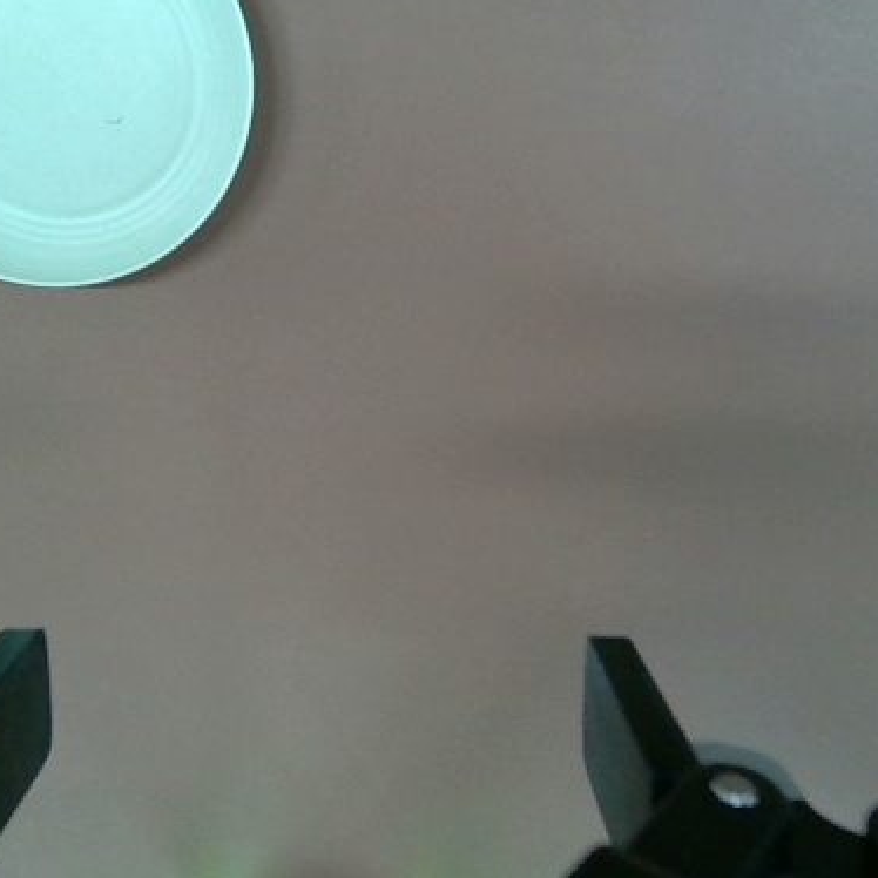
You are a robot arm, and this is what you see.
Operator: How far must I push the gripper forward so the fingertips line up with the mint green plate located at (38,71)?
A) 35.4 cm
B) 19.9 cm
Robot: A
Operator: Before approaching the mint green plate located at (38,71), how far must I move horizontally and vertically to be lined up?
A) 17.6 cm to the left, 15.8 cm down
B) 17.6 cm to the right, 15.8 cm up
C) 17.6 cm to the right, 15.8 cm down
D) 17.6 cm to the left, 15.8 cm up
Robot: D
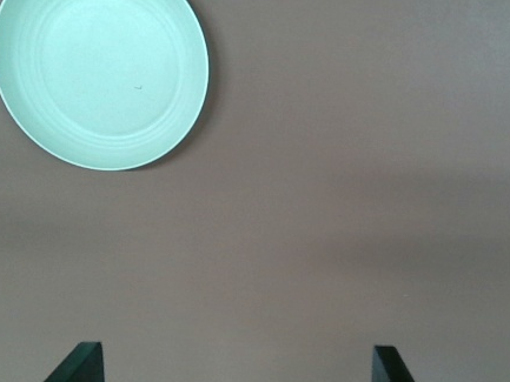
Operator: How far must I push the gripper forward so the fingertips line up with the mint green plate located at (100,66)?
A) 35.5 cm
B) 19.6 cm
Robot: A
Operator: Before approaching the mint green plate located at (100,66), how far must I move horizontally and vertically to be lined up?
A) 17.4 cm to the right, 15.4 cm down
B) 17.4 cm to the left, 15.4 cm up
C) 17.4 cm to the right, 15.4 cm up
D) 17.4 cm to the left, 15.4 cm down
Robot: B
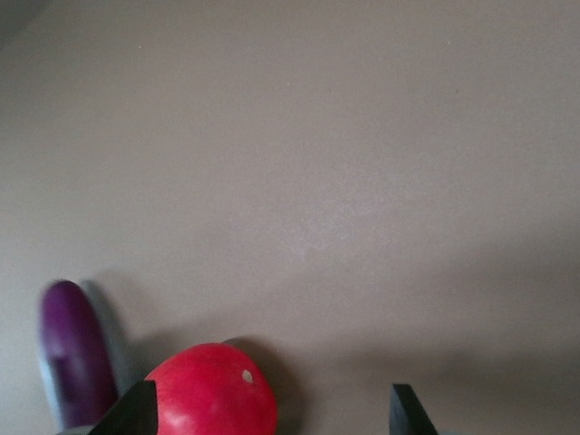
Operator: How far must I push the gripper forward so the fingertips line up with the apple located at (217,414)?
Robot: 2.3 cm.
Operator: Before approaching the apple located at (217,414), how far must I move horizontally and vertically to be lined up?
A) 3.0 cm to the left, 2.3 cm down
B) 3.0 cm to the left, 2.3 cm up
C) 3.0 cm to the right, 2.3 cm up
D) 3.0 cm to the right, 2.3 cm down
Robot: A
